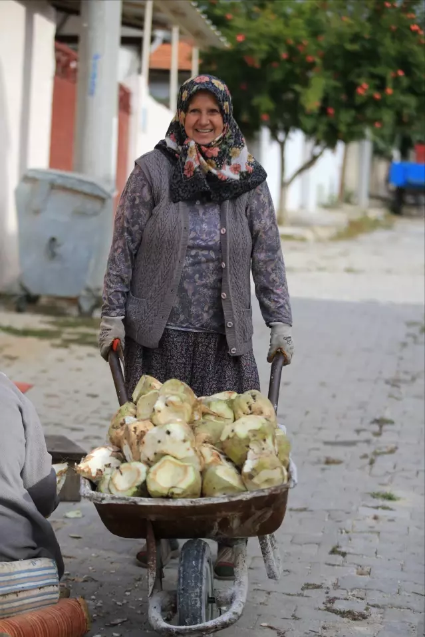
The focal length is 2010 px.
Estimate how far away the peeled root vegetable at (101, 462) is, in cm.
628.8
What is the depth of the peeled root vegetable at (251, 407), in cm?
660.0
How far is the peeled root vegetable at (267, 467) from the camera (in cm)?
604.5
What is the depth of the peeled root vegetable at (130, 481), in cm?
607.6
